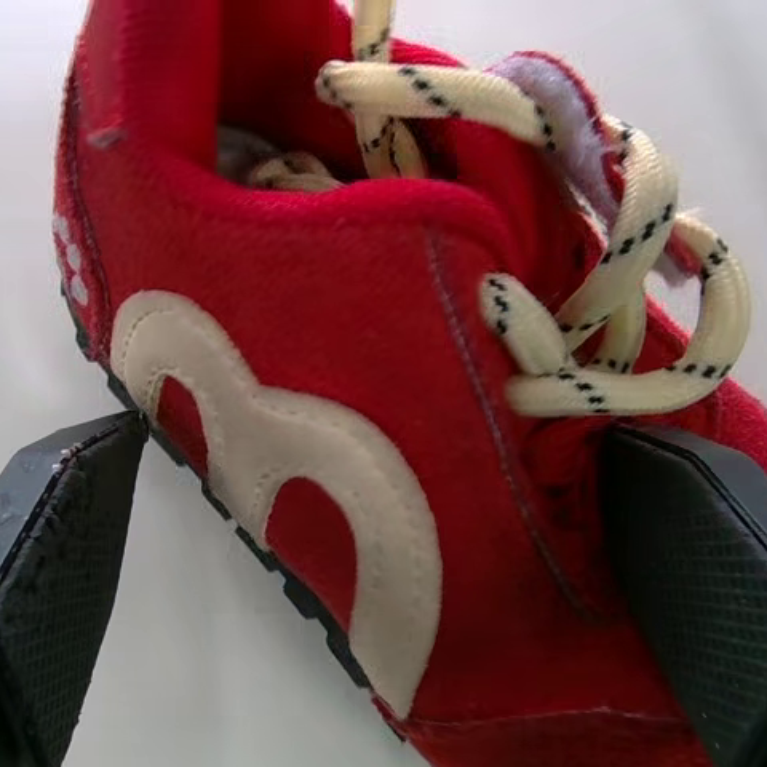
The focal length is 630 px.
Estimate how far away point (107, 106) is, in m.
0.078
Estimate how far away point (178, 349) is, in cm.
8.5
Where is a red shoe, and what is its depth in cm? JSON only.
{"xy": [347, 350], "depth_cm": 7.3}
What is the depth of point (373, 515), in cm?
7.8
